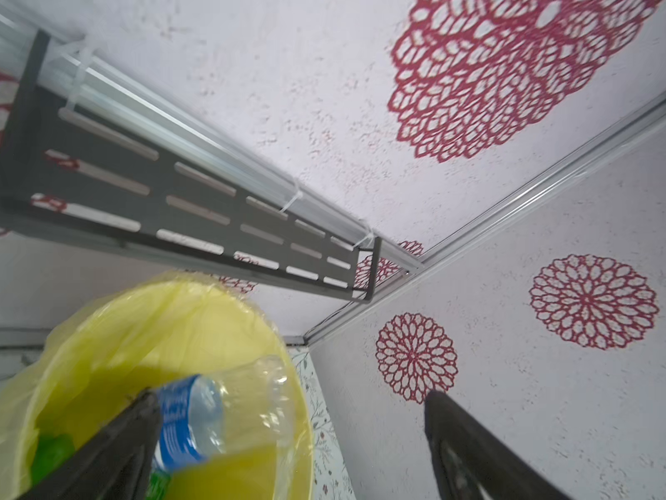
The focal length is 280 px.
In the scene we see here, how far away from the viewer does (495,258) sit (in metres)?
0.702

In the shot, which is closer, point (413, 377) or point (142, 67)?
point (142, 67)

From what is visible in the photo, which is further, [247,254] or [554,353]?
[554,353]

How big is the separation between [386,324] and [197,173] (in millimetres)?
673

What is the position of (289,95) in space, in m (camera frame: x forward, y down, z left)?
(0.288, -0.151, 0.048)

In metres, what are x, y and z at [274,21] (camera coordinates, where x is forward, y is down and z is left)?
(0.233, -0.184, 0.051)

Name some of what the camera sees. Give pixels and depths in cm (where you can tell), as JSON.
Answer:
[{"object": "green bottle", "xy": [50, 455]}, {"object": "grey slotted shelf", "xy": [179, 207], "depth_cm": 26.2}, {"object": "blue label", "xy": [177, 421]}]

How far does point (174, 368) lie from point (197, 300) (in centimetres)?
14.6

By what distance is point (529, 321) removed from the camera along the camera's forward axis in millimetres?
648

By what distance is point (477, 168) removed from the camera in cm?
53.9

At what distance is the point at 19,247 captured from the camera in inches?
11.39

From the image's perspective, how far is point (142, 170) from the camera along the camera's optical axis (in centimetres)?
23.2

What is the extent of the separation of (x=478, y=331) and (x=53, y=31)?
0.806 m

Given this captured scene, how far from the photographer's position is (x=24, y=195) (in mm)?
168

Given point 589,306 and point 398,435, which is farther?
point 398,435

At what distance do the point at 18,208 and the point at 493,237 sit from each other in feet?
2.638

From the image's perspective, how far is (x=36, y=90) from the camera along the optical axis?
6.70 inches

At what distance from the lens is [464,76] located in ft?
1.182
